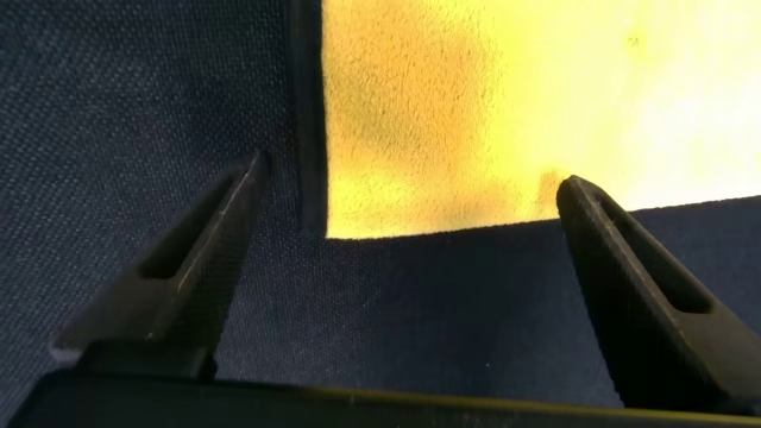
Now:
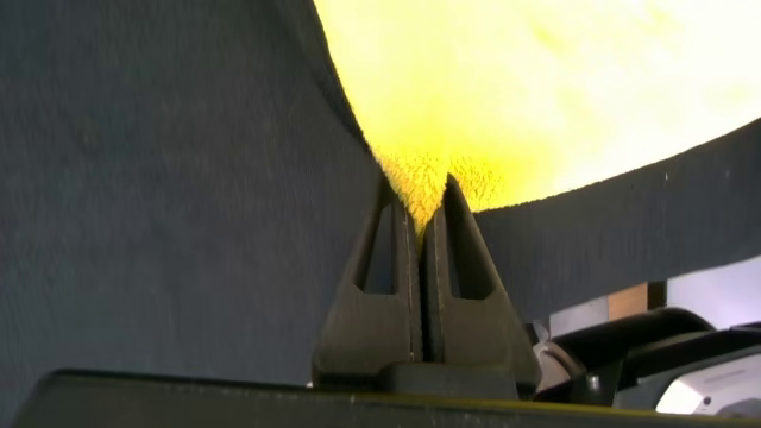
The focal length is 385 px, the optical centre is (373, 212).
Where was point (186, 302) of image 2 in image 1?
out of view
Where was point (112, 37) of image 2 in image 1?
[104, 221]
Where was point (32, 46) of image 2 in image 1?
out of view
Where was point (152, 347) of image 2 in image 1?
out of view
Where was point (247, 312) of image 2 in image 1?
out of view
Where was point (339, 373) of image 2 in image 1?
on the gripper
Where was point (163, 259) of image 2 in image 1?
out of view
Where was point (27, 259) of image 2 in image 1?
out of view
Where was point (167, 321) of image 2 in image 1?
out of view
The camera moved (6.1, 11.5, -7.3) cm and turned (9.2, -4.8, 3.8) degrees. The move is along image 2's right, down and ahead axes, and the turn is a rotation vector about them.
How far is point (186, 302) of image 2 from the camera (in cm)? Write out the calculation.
Same point in image 1: out of view, so can't triangulate
Depth by eye ≈ 22.6 cm
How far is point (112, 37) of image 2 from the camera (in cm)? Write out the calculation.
Same point in image 1: (104, 221)
Lens distortion: small
Corrected for the turn = (104, 221) rotated by (-9.2, 4.8, -3.8) degrees = (148, 298)
Parallax in y = 298 - 37 = 261 px
Pixels from centre = 298 - 212 = 86 px
Depth = (focal length × move down - pixels from centre × move ahead) / parallax = (385 × 11.5 - 86 × (-7.3)) / 261 = (4427.5 - (-627.8)) / 261 = 5055.3 / 261 = 19.4 cm
